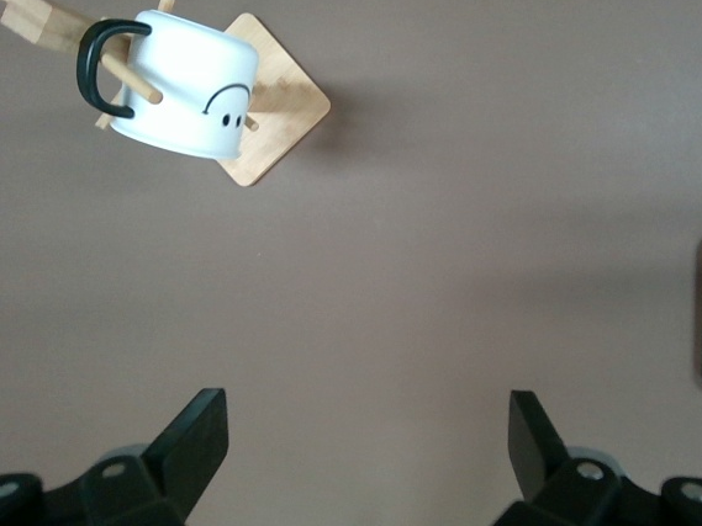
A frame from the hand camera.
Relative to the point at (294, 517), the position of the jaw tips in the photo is higher.
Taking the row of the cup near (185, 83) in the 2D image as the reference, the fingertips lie below it.
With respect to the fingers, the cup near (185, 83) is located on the left.
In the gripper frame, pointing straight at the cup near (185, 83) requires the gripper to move up.
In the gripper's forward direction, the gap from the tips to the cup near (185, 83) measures 6.8 inches.
